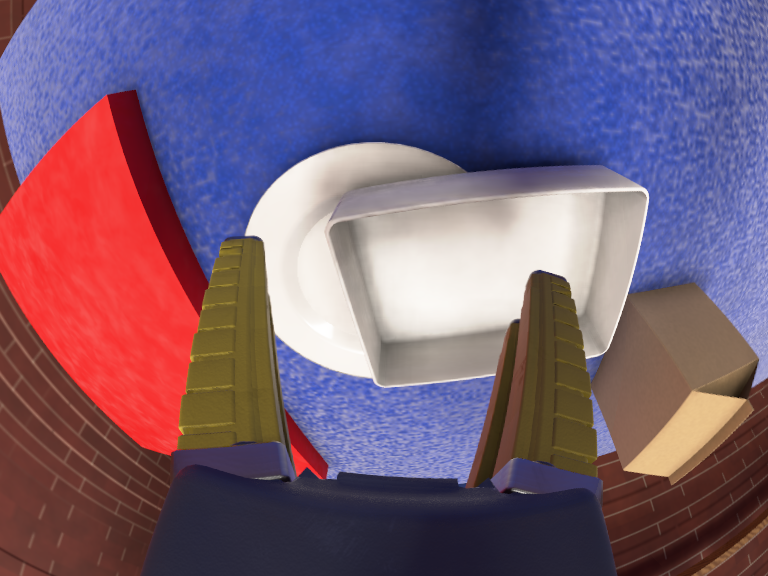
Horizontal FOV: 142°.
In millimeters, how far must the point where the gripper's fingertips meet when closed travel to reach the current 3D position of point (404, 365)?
151

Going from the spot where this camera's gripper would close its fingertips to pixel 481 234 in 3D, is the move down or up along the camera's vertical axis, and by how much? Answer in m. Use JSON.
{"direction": "up", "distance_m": 0.044}

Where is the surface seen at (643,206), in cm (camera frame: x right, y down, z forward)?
(17.8, -5.6, 15.6)

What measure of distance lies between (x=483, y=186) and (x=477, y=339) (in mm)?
159

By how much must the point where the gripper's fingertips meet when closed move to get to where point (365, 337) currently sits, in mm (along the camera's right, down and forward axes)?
(-20, 38, 95)

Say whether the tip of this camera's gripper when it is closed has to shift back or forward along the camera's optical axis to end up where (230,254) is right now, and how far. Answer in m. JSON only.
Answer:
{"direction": "back", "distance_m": 0.032}

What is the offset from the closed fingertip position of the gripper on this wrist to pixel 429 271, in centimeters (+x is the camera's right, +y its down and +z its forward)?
(3.3, -1.5, 11.4)

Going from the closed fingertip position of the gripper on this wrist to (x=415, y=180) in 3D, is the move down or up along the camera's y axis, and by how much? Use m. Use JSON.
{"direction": "up", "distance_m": 0.078}

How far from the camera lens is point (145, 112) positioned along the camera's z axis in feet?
0.662

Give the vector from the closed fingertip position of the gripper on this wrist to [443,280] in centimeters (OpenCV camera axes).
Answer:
(4.6, -0.7, 11.9)

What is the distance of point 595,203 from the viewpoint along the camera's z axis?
0.696 feet

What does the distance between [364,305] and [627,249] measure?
8.57 inches

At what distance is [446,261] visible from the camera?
0.835 feet

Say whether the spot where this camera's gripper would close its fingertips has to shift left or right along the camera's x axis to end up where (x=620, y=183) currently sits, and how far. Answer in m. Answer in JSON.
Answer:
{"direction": "right", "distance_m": 0.151}

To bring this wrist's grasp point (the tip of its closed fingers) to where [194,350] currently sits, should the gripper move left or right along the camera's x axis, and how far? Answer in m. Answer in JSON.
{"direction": "left", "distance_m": 0.056}

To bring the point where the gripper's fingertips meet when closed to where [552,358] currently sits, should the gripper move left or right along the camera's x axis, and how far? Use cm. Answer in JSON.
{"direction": "right", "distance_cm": 4.7}

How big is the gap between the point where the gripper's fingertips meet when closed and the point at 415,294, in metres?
0.131

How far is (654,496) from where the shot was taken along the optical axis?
0.921 meters

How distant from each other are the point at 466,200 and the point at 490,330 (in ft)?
0.546

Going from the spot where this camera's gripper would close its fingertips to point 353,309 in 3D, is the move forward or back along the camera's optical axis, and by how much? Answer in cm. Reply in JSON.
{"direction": "forward", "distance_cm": 7.0}
